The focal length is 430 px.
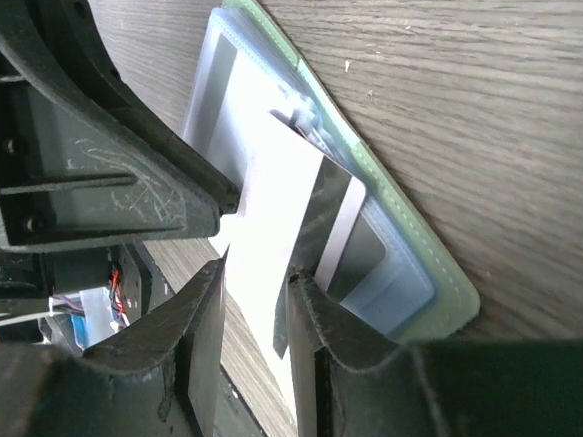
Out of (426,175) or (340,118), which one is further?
(340,118)

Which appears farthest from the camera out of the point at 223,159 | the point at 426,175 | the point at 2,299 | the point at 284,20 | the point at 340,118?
the point at 2,299

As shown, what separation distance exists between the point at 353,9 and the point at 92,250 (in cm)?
34.2

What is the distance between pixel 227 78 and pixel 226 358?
0.499ft

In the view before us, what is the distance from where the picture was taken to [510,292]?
102 millimetres

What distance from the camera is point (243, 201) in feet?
0.586

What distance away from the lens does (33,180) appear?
0.157 m

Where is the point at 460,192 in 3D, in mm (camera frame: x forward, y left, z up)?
(110, -42, 6)

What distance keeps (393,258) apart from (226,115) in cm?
9.6

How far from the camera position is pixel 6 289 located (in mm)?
333

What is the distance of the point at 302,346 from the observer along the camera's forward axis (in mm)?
95

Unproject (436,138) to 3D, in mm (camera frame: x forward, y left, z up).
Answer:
(114, -37, 21)

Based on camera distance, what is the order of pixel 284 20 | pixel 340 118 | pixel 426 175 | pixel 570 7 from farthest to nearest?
pixel 284 20 → pixel 340 118 → pixel 426 175 → pixel 570 7

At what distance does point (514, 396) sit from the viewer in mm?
33

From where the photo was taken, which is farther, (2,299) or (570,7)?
(2,299)

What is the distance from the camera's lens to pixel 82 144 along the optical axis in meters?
0.156

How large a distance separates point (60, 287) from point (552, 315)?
0.387 meters

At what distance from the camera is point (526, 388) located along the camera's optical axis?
3.3 centimetres

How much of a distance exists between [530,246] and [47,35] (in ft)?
0.614

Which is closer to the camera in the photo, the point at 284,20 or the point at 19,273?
the point at 284,20

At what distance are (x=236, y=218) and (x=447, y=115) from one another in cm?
10.0

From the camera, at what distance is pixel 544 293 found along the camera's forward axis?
3.78 inches

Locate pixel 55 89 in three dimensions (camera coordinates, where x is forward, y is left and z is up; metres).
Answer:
(0.144, 0.082, 0.045)
